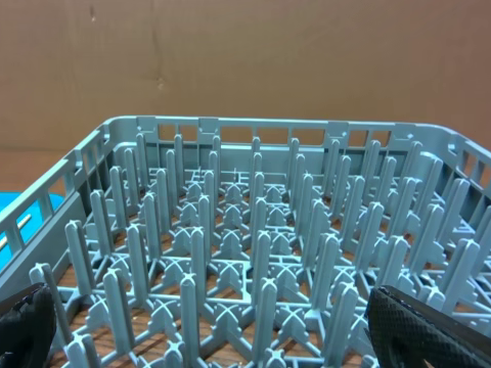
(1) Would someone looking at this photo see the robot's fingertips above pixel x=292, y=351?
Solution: yes
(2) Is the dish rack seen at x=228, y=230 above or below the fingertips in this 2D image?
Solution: above
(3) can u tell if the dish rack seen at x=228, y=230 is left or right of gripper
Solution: right
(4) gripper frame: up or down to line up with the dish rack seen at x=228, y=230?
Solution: down
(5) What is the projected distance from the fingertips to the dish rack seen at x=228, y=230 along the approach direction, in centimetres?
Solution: around 24.7 cm
